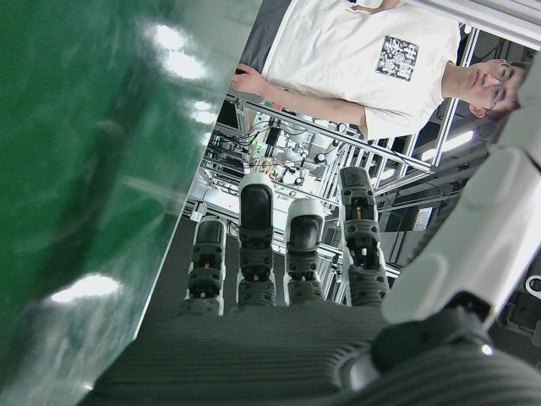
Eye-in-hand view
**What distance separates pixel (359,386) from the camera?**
Approximately 11.7cm.

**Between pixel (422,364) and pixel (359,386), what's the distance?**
About 4.2cm, straight-line.

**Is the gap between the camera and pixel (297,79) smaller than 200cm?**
yep

